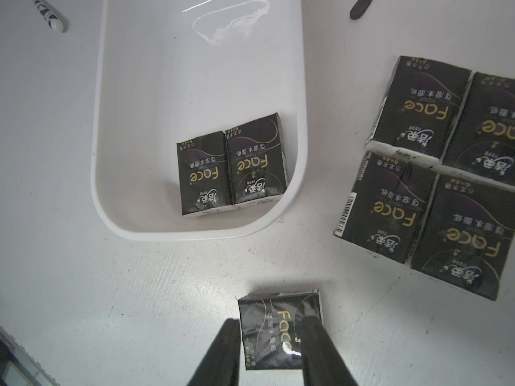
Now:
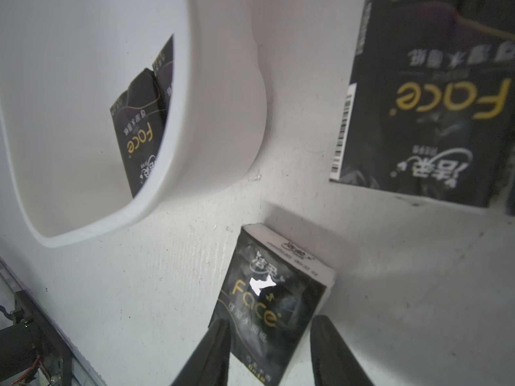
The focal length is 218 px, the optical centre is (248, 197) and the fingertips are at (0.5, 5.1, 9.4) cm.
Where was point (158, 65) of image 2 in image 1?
[233, 133]
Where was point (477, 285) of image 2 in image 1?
[395, 303]
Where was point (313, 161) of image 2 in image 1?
[320, 220]
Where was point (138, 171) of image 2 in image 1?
[196, 196]
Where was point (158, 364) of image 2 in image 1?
[147, 360]
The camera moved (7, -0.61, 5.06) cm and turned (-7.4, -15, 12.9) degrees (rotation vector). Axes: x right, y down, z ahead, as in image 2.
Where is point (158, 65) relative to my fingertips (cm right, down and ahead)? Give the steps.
Match in image 1: (233, 133)
Lens distortion: small
Corrected for the turn = (233, 133) rotated by (7.4, 15, -12.9) degrees = (273, 99)
Parallax in x = 273 - 158 = 115 px
Pixels from centre = 273 - 248 = 25 px
Depth = (focal length * move right - pixels from centre * move ahead) / parallax = (218 * 7 - 25 * 5.06) / 115 = (1526 - 126.5) / 115 = 1399.5 / 115 = 12.2 cm
Right of the camera ~ -5.1 cm
Down from the camera ~ -6.9 cm
From the fingertips = (right, down, depth) - fingertips = (-5.1, -6.9, 12.2) - (0.5, 5.1, 9.4) = (-5.6, -12.0, 2.8) cm
Would the fingertips close on that exact spot? no
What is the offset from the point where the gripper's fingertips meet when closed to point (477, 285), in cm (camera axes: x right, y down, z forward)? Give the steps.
Match in image 1: (395, 303)
Lens distortion: small, but non-square pixels can throw off triangulation
Depth ~ 7.9 cm
Right of the camera ~ 8.3 cm
Down from the camera ~ 3.0 cm
From the fingertips = (right, down, depth) - fingertips = (8.3, 3.0, 7.9) - (0.5, 5.1, 9.4) = (7.8, -2.1, -1.5) cm
Would the fingertips close on that exact spot? no
